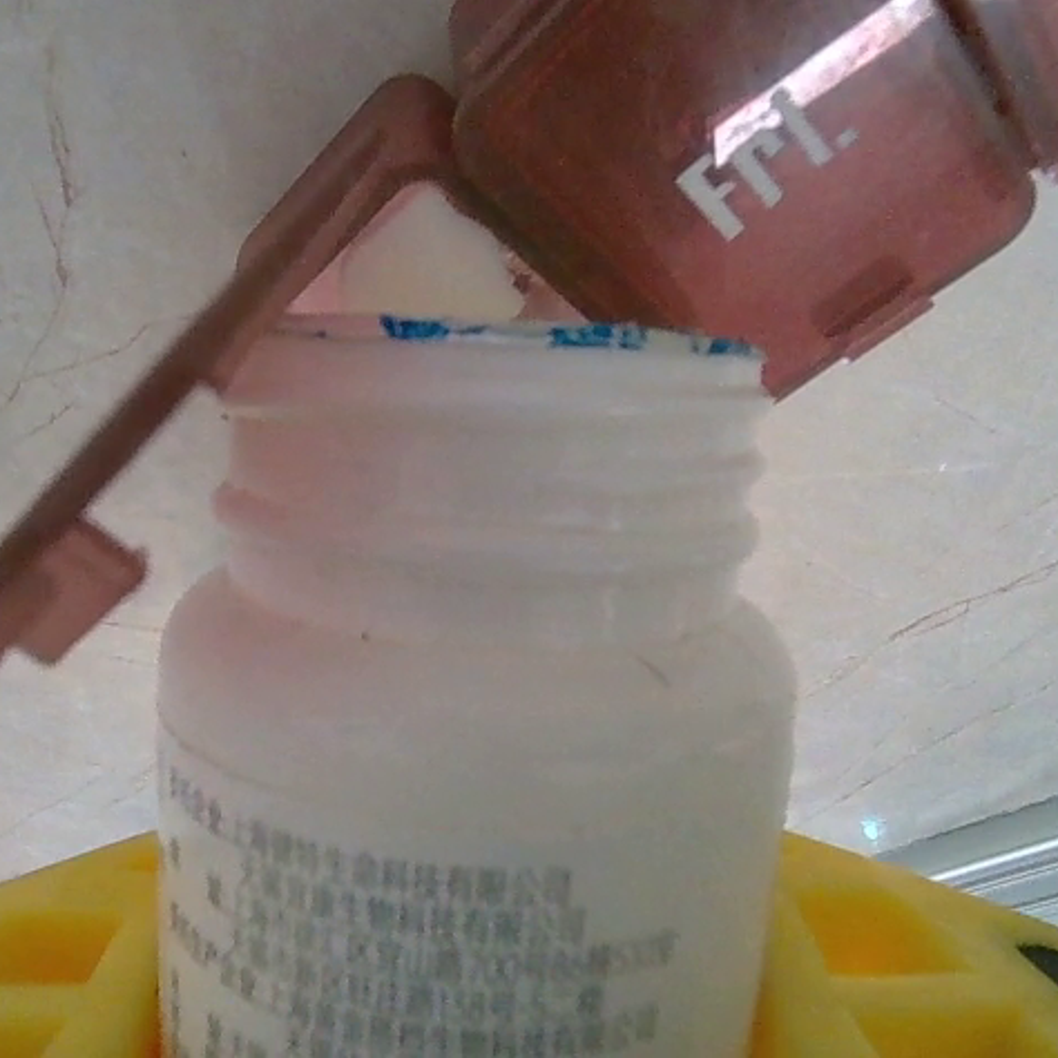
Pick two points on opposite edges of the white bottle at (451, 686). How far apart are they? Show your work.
Physical size ~ 4.3 cm
Endpoints: (159, 686), (793, 686)
Size in pixels = 793 - 159 = 634 px
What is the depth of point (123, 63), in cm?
7.3
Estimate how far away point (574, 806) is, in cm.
4.9
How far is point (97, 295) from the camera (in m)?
0.088
